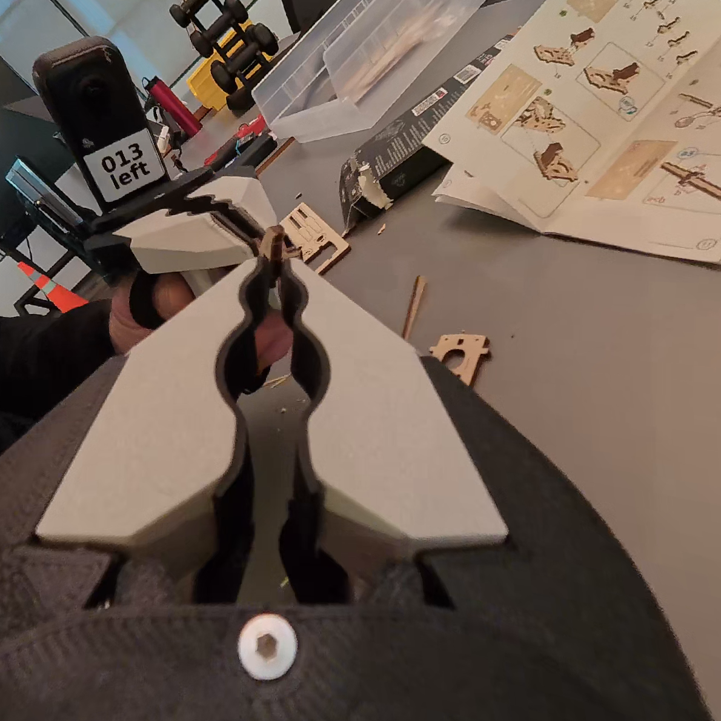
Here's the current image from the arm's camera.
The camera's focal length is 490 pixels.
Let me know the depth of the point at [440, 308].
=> Its depth is about 0.303 m.
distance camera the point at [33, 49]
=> Estimated at 3.580 m.
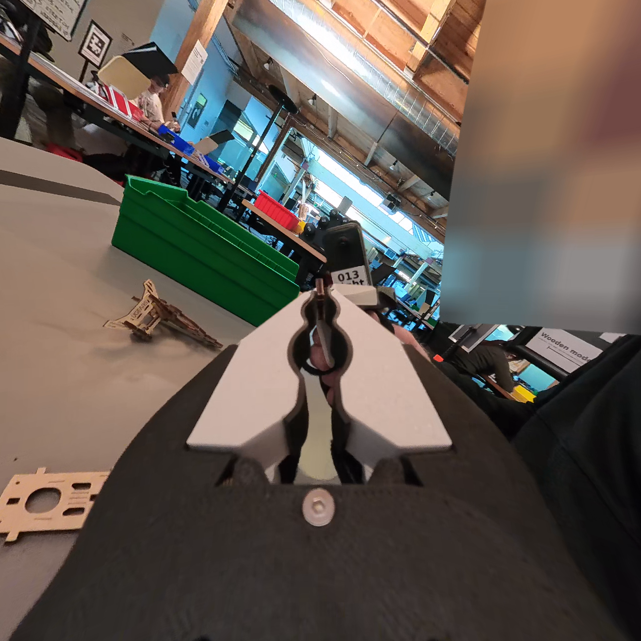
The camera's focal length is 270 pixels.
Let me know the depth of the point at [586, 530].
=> Its depth is about 0.143 m.
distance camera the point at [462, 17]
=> Estimated at 2.707 m.
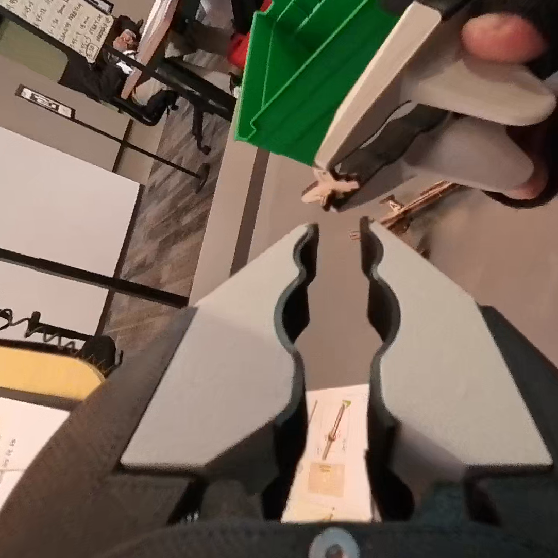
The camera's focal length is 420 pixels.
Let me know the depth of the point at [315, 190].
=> Its depth is about 0.153 m.
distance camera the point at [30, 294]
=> Estimated at 4.103 m.
